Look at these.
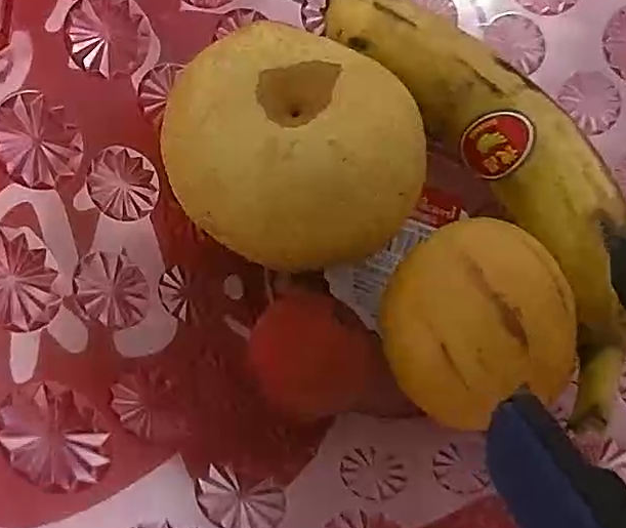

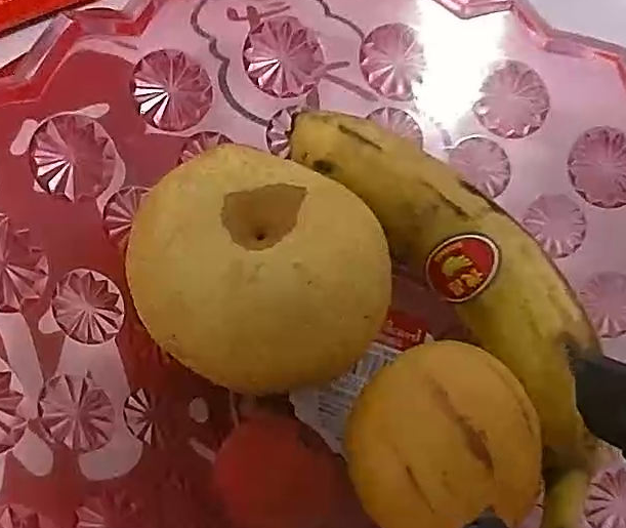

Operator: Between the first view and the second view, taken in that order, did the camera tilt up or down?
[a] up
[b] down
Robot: [a]
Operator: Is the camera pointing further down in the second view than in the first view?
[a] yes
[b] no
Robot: [b]
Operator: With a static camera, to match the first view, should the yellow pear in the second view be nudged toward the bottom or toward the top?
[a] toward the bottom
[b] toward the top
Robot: [b]
